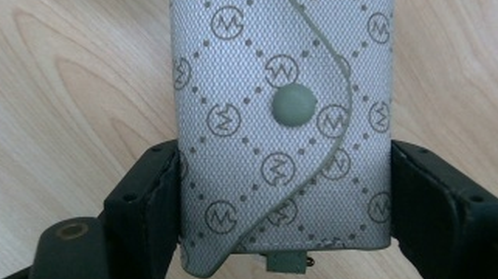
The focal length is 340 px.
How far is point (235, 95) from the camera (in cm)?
8.2
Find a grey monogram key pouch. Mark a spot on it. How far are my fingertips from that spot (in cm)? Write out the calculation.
Where the fingertips would meet: at (282, 160), depth: about 11.2 cm
Grey monogram key pouch: at (280, 101), depth: about 8.2 cm
Ahead = object depth - fingertip depth = 8.2 - 11.2 = -3.0 cm
Right of the fingertips: about -0.3 cm
Down from the fingertips: about -1.6 cm
Distance = sqrt(ahead^2 + right^2 + down^2) = sqrt((-3.0)^2 + (-0.3)^2 + (-1.6)^2) = 3.4 cm
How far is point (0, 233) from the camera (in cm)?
15.9
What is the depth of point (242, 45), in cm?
8.1
